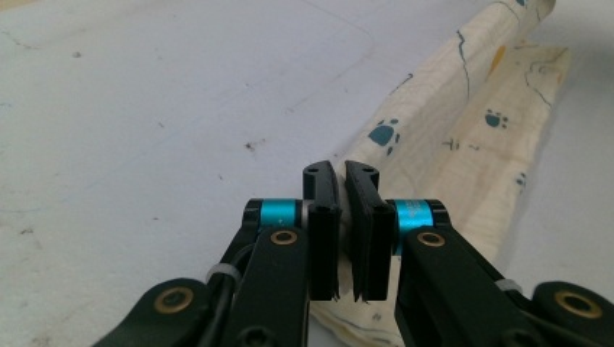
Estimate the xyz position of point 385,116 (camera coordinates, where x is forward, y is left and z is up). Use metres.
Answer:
(0.157, -0.039, 0.029)

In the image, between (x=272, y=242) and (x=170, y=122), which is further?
(x=170, y=122)

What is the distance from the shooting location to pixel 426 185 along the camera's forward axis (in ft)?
0.59

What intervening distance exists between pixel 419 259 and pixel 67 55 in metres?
0.28

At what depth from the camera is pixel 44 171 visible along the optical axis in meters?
0.17

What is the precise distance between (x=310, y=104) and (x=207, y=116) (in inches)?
2.71

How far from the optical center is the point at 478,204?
177 mm

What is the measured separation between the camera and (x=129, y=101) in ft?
0.67

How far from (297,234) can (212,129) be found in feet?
0.47

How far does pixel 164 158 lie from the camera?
17.9 cm

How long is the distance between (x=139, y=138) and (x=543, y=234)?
23.7cm

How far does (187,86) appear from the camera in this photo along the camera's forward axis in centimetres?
21.7

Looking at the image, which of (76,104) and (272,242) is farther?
(76,104)

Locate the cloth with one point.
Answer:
(462, 123)

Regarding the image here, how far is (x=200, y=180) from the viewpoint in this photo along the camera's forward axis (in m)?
0.17

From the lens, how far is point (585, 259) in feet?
0.54

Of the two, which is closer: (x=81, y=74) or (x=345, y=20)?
(x=81, y=74)

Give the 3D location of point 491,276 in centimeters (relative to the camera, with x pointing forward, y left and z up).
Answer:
(6.6, -3.9, -2.2)
